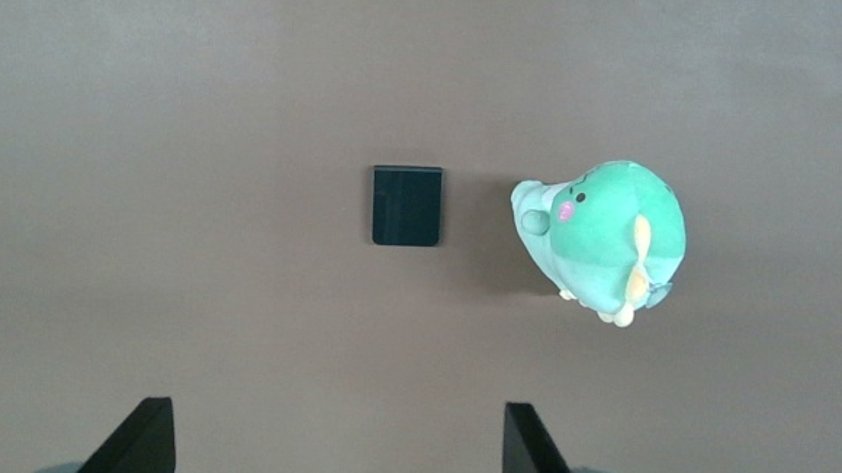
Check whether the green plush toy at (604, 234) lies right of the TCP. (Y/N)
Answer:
Y
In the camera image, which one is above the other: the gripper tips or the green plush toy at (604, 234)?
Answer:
The green plush toy at (604, 234).
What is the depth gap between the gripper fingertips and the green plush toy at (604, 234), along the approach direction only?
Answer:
Approx. 265 mm.
